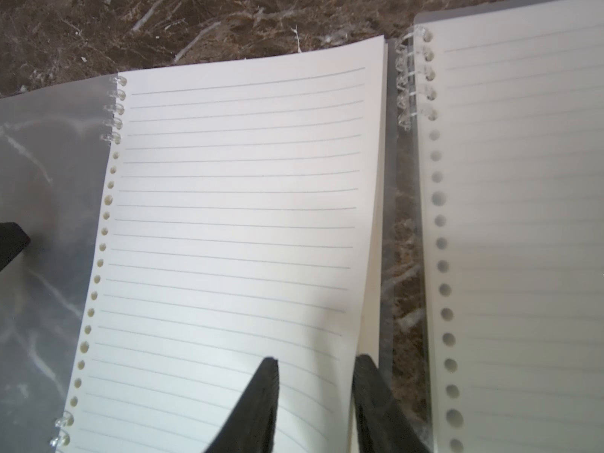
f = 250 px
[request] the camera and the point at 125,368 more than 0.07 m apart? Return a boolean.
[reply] true
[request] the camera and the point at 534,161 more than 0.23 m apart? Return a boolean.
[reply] false
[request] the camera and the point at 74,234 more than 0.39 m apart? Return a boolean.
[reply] false
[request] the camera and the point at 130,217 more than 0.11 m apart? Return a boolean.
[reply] true
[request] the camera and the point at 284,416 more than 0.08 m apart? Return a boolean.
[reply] true
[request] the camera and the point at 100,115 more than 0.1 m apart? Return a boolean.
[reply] true
